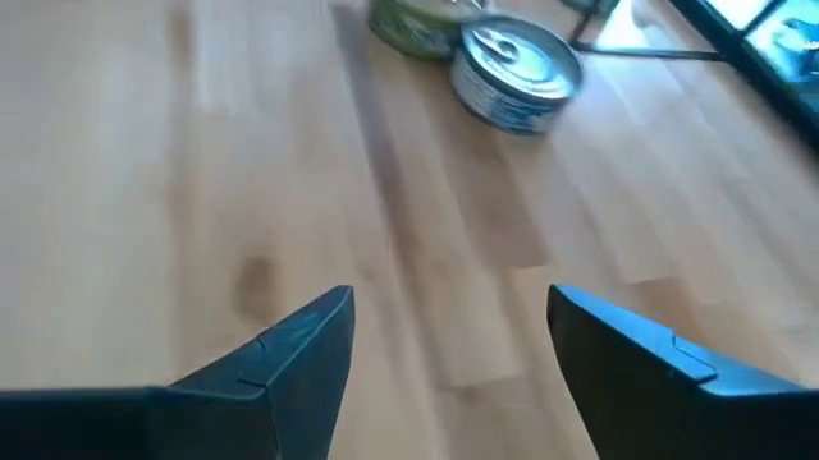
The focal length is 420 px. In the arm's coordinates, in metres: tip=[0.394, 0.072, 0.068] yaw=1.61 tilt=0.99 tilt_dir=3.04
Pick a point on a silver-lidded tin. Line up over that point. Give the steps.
Silver-lidded tin: at (516, 68)
Going straight down, the gripper lands at: (405, 384)
Error right in the picture ≈ 0.062 m
Error up in the picture ≈ 0.191 m
Picture right, in the arm's axes = (cos(yaw), sin(yaw)) = (cos(1.61), sin(1.61)) = (-0.039, 0.999)
Picture up, in the arm's axes = (-sin(yaw), cos(yaw)) = (-0.999, -0.039)
Move = error right × picture right + error up × picture up = 0.062 × (-0.039, 0.999) + 0.191 × (-0.999, -0.039) = (-0.193, 0.054) m
New position = tip + move = (0.394, 0.072) + (-0.193, 0.054) = (0.201, 0.126) m
Length of the move = √((-0.193)² + 0.054²) = 0.200 m
Lined up to begin with (within 0.02 m)? 0.200 ≥ 0.02, so no
